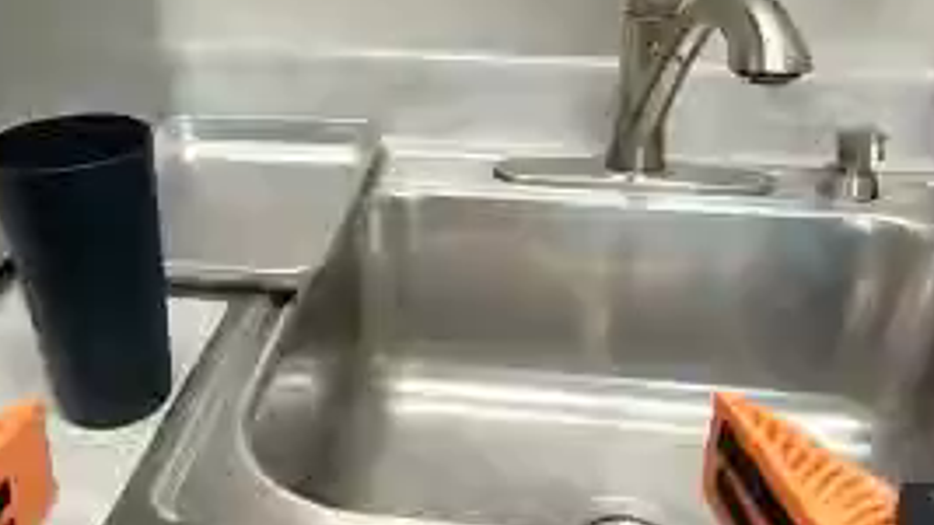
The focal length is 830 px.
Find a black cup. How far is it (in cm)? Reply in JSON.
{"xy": [71, 180], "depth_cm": 41.5}
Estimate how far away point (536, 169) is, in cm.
80.1
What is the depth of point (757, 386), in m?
0.782
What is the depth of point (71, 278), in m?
0.445
